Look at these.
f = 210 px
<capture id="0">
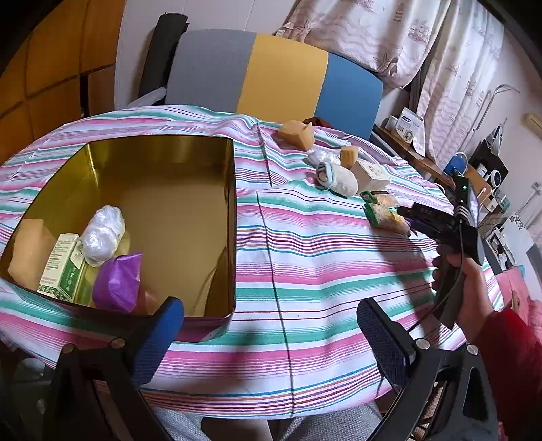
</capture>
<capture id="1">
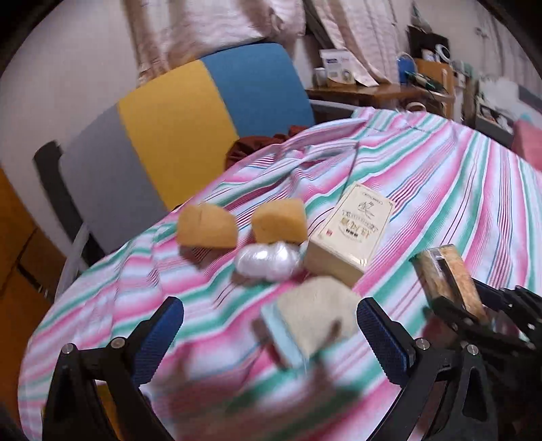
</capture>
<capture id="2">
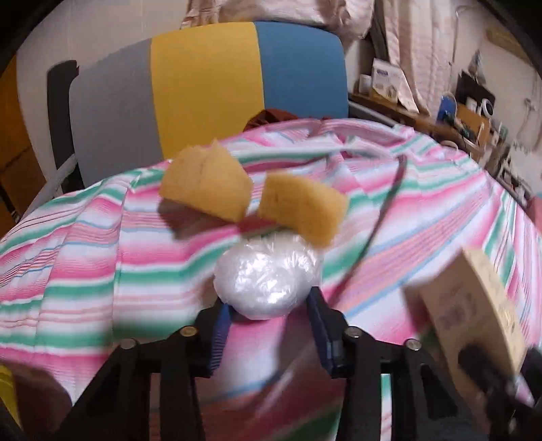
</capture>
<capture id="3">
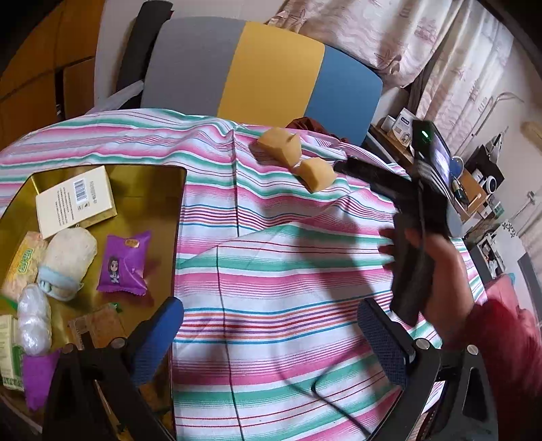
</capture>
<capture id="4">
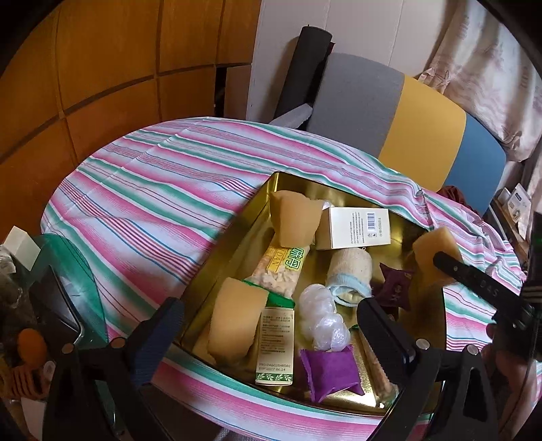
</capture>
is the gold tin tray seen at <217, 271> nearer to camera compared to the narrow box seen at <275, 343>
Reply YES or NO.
NO
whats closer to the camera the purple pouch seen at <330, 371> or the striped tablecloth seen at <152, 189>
the purple pouch
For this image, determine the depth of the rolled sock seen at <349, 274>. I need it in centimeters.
20.5 cm
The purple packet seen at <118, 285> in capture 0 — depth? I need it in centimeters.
12.2 cm
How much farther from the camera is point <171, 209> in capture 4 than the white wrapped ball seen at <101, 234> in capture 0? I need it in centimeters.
14.7 cm
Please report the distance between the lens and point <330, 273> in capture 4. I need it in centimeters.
21.9 cm
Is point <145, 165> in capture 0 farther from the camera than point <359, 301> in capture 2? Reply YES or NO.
YES
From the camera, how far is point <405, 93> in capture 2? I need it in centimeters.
74.0 cm
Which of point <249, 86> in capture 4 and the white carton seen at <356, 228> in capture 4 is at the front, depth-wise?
the white carton seen at <356, 228> in capture 4
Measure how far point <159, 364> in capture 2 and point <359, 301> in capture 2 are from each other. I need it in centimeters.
11.9 cm
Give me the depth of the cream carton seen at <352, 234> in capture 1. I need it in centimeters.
16.2 cm
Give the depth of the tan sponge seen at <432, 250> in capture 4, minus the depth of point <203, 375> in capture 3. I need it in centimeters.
4.9 cm
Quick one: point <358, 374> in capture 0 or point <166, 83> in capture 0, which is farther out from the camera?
point <166, 83> in capture 0
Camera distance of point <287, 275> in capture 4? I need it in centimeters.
22.0 cm
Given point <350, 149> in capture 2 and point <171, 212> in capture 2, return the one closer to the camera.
point <171, 212> in capture 2
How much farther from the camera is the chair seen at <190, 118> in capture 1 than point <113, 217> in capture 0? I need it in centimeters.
47.5 cm
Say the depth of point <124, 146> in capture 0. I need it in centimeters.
26.2 cm
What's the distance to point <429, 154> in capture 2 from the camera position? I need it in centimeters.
42.4 cm
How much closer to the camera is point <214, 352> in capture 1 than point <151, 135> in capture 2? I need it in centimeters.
39.4 cm
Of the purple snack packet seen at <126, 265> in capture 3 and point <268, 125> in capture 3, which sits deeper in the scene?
point <268, 125> in capture 3
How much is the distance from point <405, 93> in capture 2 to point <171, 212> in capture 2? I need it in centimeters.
125.7 cm
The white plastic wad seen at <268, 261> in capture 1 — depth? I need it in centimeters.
19.2 cm
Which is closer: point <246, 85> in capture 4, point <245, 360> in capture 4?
point <245, 360> in capture 4
